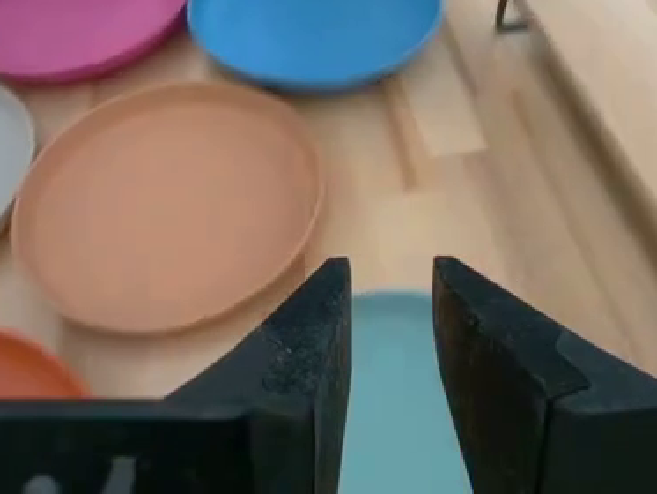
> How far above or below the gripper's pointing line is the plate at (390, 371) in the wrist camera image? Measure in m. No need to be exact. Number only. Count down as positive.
0.14
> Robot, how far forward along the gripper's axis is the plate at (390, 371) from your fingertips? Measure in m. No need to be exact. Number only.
0.15
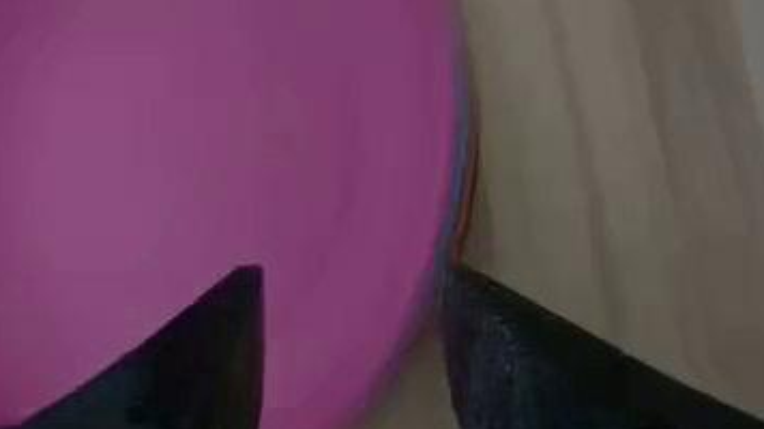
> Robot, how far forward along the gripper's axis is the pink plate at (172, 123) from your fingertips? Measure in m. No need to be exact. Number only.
0.09
